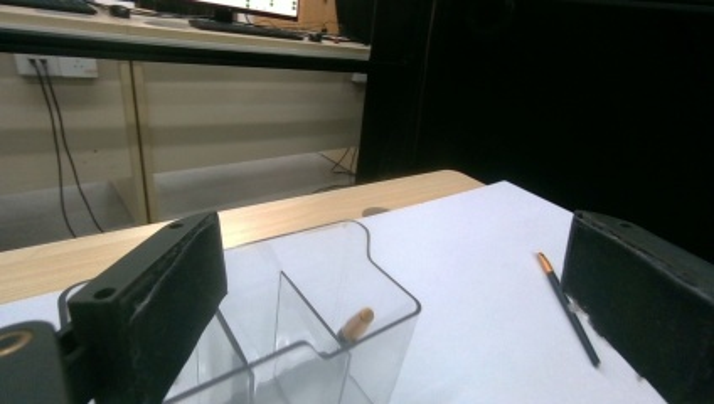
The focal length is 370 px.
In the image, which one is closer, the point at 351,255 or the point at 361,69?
the point at 351,255

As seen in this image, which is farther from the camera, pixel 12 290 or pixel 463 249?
pixel 463 249

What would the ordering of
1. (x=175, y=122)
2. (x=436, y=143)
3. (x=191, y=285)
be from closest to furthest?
(x=191, y=285), (x=175, y=122), (x=436, y=143)

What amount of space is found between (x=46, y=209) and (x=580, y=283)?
5.982ft

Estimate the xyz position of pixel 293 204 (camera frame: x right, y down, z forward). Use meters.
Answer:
(-0.079, 0.004, 0.453)

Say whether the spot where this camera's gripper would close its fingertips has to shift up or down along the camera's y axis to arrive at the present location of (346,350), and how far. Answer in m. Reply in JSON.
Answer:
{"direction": "down", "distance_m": 0.050}

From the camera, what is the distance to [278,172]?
2046 millimetres

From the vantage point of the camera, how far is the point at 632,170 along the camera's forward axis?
1016 millimetres

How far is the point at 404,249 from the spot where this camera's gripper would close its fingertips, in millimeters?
260

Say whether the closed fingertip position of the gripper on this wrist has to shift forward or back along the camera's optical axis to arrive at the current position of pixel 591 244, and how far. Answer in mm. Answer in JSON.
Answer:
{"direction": "back", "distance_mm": 29}

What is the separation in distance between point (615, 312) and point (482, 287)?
10.55 inches

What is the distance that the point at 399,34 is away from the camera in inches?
50.26

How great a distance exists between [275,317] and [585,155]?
47.40 inches

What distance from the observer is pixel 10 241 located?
123.0 centimetres

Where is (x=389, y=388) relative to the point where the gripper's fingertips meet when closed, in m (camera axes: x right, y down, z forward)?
(0.007, 0.089, 0.074)

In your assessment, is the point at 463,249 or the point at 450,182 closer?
the point at 463,249

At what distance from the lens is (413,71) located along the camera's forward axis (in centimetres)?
138.7

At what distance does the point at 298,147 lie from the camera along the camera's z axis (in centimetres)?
172.4

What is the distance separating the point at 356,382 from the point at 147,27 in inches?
51.03

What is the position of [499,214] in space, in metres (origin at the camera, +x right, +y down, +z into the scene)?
(0.183, 0.017, 0.473)

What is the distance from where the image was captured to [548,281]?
35.5cm

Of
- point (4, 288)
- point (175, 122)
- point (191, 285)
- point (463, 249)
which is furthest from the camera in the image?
point (175, 122)

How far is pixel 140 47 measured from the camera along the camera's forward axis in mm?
810

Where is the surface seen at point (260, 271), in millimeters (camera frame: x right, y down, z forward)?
(-46, 33, 172)

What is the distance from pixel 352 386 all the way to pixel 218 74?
1397 mm

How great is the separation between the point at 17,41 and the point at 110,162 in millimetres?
575

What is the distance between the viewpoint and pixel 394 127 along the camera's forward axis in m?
1.484
